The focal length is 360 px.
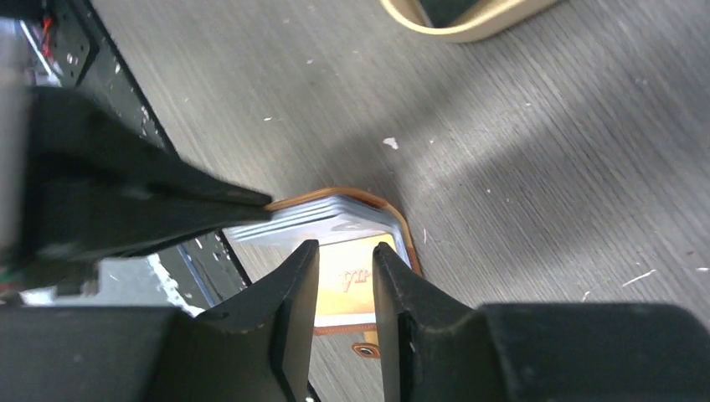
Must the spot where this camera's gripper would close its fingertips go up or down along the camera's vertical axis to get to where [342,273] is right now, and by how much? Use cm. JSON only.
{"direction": "down", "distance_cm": 3.1}

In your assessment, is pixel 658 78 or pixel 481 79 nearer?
pixel 658 78

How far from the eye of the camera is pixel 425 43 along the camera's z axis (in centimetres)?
21.0

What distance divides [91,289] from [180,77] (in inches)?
8.62

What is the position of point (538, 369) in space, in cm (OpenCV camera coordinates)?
(1.6, 1.4, 3.1)

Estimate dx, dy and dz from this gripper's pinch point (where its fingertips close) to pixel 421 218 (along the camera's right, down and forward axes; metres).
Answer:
(0.049, -0.010, 0.087)

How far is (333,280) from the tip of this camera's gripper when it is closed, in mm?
123

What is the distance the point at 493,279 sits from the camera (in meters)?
0.222

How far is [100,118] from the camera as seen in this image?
0.385 feet

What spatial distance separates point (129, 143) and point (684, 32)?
23.2 cm

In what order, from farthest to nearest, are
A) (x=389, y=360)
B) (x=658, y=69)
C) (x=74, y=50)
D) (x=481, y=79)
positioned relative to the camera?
(x=74, y=50), (x=481, y=79), (x=658, y=69), (x=389, y=360)

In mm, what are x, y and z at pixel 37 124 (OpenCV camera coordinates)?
(-91, -24, 104)

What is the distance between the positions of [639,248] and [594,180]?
4.0 cm

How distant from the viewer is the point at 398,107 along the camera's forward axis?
0.746 ft

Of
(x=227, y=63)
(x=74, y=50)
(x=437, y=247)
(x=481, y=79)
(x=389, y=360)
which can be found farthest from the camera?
(x=74, y=50)

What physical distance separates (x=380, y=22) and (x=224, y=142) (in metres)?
0.168

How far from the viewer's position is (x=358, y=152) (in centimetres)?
24.9

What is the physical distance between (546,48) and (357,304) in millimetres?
195

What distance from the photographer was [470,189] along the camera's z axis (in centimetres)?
21.6

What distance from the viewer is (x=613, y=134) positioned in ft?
0.575

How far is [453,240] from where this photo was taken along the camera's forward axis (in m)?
0.229

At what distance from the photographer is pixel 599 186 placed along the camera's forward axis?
7.22 inches

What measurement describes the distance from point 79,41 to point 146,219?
361mm

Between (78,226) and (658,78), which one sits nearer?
(78,226)

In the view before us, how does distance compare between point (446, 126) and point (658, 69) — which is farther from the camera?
point (446, 126)

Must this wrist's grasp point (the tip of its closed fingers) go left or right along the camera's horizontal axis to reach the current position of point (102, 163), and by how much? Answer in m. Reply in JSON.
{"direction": "left", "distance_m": 0.078}

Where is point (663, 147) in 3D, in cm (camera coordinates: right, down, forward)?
(14.6, -2.7, 16.7)
